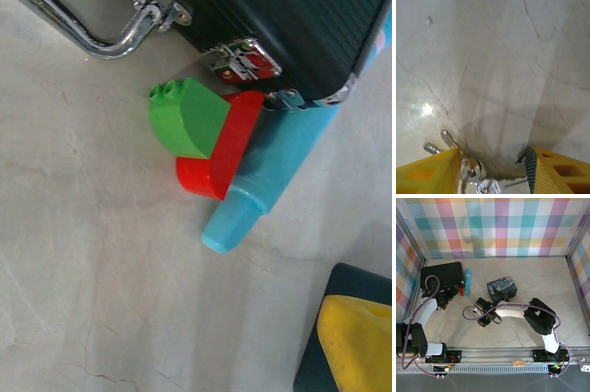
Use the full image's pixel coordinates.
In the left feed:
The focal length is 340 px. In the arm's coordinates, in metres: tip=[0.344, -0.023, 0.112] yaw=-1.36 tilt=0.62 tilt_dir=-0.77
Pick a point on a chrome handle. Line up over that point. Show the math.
Chrome handle: at (87, 29)
Spot straight below the gripper: (56, 238)
Error right in the image ≈ 0.017 m
Error up in the image ≈ 0.104 m
Image right, in the arm's axes = (cos(yaw), sin(yaw)) = (cos(-1.36), sin(-1.36)) = (0.209, -0.978)
Image up, in the arm's axes = (-sin(yaw), cos(yaw)) = (0.978, 0.209)
Move = error right * image right + error up * image up = 0.017 * (0.209, -0.978) + 0.104 * (0.978, 0.209) = (0.105, 0.005) m
Goal = tip + move = (0.344, -0.023) + (0.105, 0.005) = (0.449, -0.018) m
Length of the move = sqrt(0.105^2 + 0.005^2) = 0.105 m
Lined up before the move (within 0.02 m)? 0.105 >= 0.02, so no
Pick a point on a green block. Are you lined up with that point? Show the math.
Green block: at (187, 116)
Spot straight below the gripper: (56, 238)
Error right in the image ≈ 0.057 m
Error up in the image ≈ 0.060 m
Image right, in the arm's axes = (cos(yaw), sin(yaw)) = (cos(-1.36), sin(-1.36)) = (0.209, -0.978)
Image up, in the arm's axes = (-sin(yaw), cos(yaw)) = (0.978, 0.209)
Move = error right * image right + error up * image up = 0.057 * (0.209, -0.978) + 0.060 * (0.978, 0.209) = (0.071, -0.043) m
Goal = tip + move = (0.344, -0.023) + (0.071, -0.043) = (0.415, -0.066) m
Length of the move = sqrt(0.071^2 + (-0.043)^2) = 0.083 m
Lined up (within 0.02 m)? 0.083 >= 0.02, so no
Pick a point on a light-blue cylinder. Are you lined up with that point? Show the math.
Light-blue cylinder: at (271, 175)
Spot straight below the gripper: (56, 238)
Error right in the image ≈ 0.119 m
Error up in the image ≈ 0.029 m
Image right, in the arm's axes = (cos(yaw), sin(yaw)) = (cos(-1.36), sin(-1.36)) = (0.209, -0.978)
Image up, in the arm's axes = (-sin(yaw), cos(yaw)) = (0.978, 0.209)
Move = error right * image right + error up * image up = 0.119 * (0.209, -0.978) + 0.029 * (0.978, 0.209) = (0.053, -0.110) m
Goal = tip + move = (0.344, -0.023) + (0.053, -0.110) = (0.397, -0.133) m
Length of the move = sqrt(0.053^2 + (-0.110)^2) = 0.122 m
Lined up (within 0.02 m)? 0.122 >= 0.02, so no
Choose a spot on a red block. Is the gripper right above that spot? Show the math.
Red block: at (224, 154)
Spot straight below the gripper: (56, 238)
Error right in the image ≈ 0.080 m
Error up in the image ≈ 0.041 m
Image right, in the arm's axes = (cos(yaw), sin(yaw)) = (cos(-1.36), sin(-1.36)) = (0.209, -0.978)
Image up, in the arm's axes = (-sin(yaw), cos(yaw)) = (0.978, 0.209)
Move = error right * image right + error up * image up = 0.080 * (0.209, -0.978) + 0.041 * (0.978, 0.209) = (0.057, -0.070) m
Goal = tip + move = (0.344, -0.023) + (0.057, -0.070) = (0.401, -0.093) m
Length of the move = sqrt(0.057^2 + (-0.070)^2) = 0.090 m
Lined up (within 0.02 m)? 0.090 >= 0.02, so no
